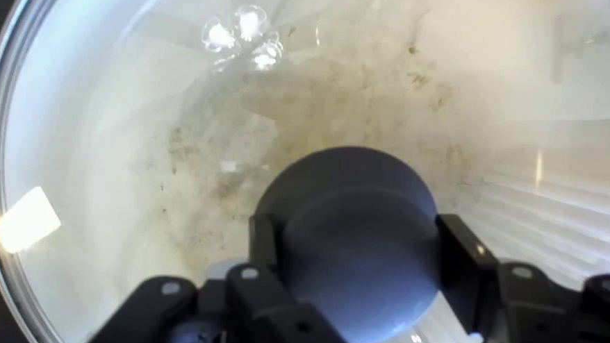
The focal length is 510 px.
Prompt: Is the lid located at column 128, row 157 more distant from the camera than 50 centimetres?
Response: No.

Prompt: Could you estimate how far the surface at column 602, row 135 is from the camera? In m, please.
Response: 0.249 metres.

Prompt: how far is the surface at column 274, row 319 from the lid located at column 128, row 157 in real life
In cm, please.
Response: 18.2 centimetres.

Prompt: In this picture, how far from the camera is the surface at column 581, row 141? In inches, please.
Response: 10.1 inches.

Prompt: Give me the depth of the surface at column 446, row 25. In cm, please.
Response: 25.7 centimetres.

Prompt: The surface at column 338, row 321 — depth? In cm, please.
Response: 15.1 centimetres.

